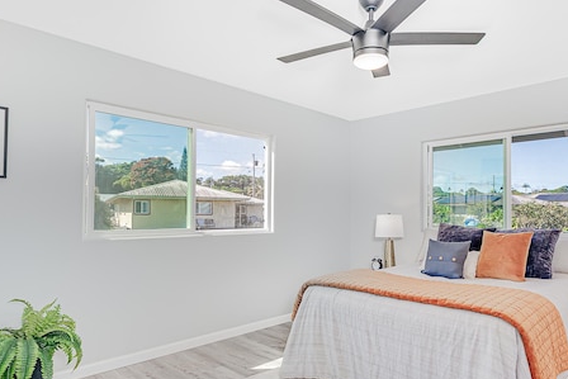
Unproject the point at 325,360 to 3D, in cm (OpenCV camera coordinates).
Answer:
(28, 115, 254)

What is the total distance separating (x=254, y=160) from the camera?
4.20m

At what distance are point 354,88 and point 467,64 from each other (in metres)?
1.06

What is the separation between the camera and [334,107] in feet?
15.0

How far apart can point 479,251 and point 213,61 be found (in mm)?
2677

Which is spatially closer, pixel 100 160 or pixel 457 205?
pixel 100 160

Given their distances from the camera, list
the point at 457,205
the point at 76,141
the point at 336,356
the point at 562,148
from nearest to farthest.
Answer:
the point at 336,356
the point at 76,141
the point at 562,148
the point at 457,205

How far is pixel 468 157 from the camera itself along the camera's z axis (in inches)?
164

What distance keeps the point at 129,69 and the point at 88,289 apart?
172cm

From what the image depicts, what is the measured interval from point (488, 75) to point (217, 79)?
2.41 m

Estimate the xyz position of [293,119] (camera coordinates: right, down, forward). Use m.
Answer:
(0.12, -0.76, 4.45)

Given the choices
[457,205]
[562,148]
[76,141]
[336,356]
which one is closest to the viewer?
[336,356]

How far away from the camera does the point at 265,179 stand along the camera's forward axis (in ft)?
14.0

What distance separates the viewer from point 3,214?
264 centimetres

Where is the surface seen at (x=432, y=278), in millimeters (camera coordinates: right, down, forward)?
(1150, 685, 2928)

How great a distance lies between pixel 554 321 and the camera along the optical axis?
2.11 meters

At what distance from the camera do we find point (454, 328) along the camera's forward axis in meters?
1.96

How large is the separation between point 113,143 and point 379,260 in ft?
9.50

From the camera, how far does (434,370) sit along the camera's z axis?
1989 mm

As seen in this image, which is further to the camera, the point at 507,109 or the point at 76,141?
the point at 507,109

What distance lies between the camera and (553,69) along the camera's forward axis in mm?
3239

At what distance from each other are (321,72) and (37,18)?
81.1 inches
